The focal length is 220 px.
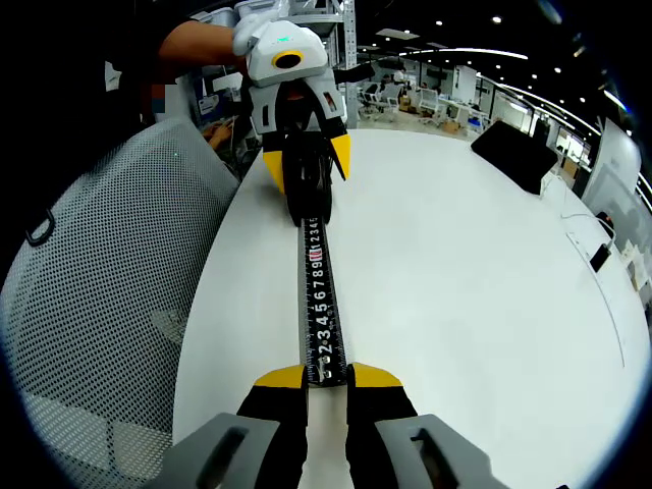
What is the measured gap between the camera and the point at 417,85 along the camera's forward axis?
10.784 ft

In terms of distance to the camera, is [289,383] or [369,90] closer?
[289,383]

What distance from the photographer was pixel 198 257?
0.720 ft

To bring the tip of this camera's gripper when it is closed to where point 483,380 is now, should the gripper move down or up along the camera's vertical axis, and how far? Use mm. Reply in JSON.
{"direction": "down", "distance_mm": 27}

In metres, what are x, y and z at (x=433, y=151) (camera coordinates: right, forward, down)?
(0.225, 0.383, -0.230)

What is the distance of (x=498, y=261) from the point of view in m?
0.180

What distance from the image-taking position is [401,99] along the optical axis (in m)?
3.226

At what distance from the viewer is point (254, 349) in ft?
0.445

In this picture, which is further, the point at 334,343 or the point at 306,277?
the point at 306,277

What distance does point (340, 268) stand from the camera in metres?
0.182

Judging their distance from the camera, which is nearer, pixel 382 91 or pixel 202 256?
pixel 202 256

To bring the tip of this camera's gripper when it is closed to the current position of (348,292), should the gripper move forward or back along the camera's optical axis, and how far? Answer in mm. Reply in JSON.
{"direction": "forward", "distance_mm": 40}

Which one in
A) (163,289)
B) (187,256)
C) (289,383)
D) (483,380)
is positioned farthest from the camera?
(187,256)

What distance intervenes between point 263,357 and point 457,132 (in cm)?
426.2

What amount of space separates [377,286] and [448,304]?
0.204 feet

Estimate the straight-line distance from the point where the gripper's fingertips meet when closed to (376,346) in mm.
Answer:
30

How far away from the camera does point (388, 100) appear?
3084 millimetres

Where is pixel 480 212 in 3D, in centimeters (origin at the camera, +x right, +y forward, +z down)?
(20.7, 23.6, -6.2)

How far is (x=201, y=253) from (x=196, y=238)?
0.061 feet

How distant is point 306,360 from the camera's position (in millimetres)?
130

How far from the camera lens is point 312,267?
0.170m

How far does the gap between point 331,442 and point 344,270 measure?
0.133 metres

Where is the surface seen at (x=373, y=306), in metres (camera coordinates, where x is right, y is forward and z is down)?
(0.034, 0.157, 0.036)

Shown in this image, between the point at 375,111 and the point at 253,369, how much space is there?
4.337m

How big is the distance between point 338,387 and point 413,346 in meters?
0.058

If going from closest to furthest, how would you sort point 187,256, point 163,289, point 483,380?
1. point 483,380
2. point 163,289
3. point 187,256

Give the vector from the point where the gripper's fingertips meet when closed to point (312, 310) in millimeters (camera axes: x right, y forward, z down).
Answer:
(-15, 18, -26)
